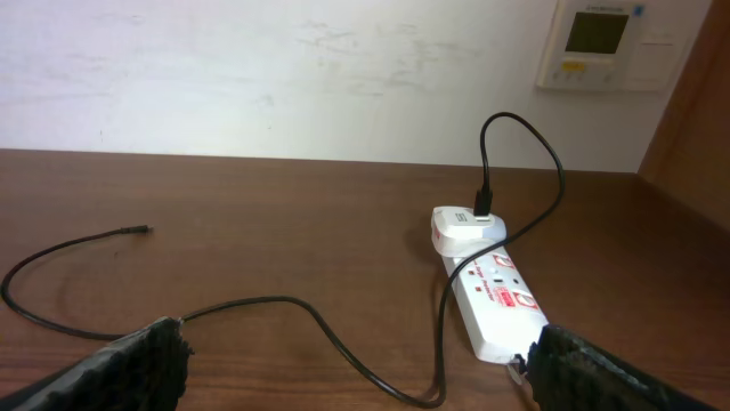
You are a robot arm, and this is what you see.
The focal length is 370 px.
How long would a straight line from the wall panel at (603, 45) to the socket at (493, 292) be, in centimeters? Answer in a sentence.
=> The distance from the wall panel at (603, 45) to the socket at (493, 292) is 44.7 cm.
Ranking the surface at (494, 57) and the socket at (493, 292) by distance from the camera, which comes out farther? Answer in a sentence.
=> Of the surface at (494, 57) and the socket at (493, 292), the one sitting further away is the surface at (494, 57).
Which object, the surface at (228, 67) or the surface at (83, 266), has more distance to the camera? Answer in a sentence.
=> Of the surface at (228, 67) and the surface at (83, 266), the one with the larger depth is the surface at (228, 67).
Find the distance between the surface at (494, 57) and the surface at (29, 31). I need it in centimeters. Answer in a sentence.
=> Between the surface at (494, 57) and the surface at (29, 31), the distance is 65.6 cm.
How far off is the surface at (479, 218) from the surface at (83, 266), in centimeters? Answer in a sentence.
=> The estimated distance from the surface at (479, 218) to the surface at (83, 266) is 39.3 cm.
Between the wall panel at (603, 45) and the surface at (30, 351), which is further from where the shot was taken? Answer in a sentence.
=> Looking at the surface at (30, 351) and the wall panel at (603, 45), the one further back is the wall panel at (603, 45).
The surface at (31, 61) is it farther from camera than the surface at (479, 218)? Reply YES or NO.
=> YES
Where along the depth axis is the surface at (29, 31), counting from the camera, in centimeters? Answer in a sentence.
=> The camera is separated from the surface at (29, 31) by 50.3 cm.
